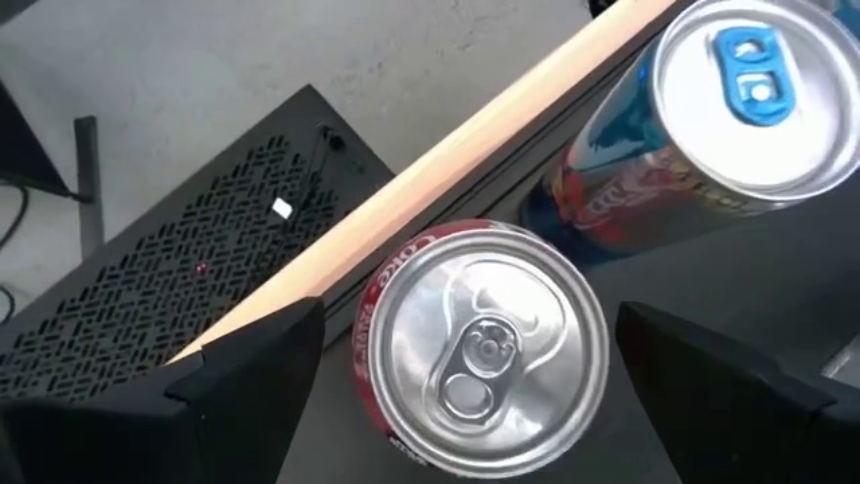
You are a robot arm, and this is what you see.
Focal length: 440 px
1. If a detector's box for the red soda can at pixel [479, 352] landed squarely on the slim blue can at pixel [739, 109], is the box displaced to the right or left of where it belongs?
right
2. Is the slim blue can at pixel [739, 109]'s pixel column index in the image higher than the red soda can at pixel [479, 352]'s?
yes
3. In a NumPy image array indexed as img[row, col] with row 0 at the top, is the row index of the red soda can at pixel [479, 352] larger than that of the slim blue can at pixel [739, 109]?
yes
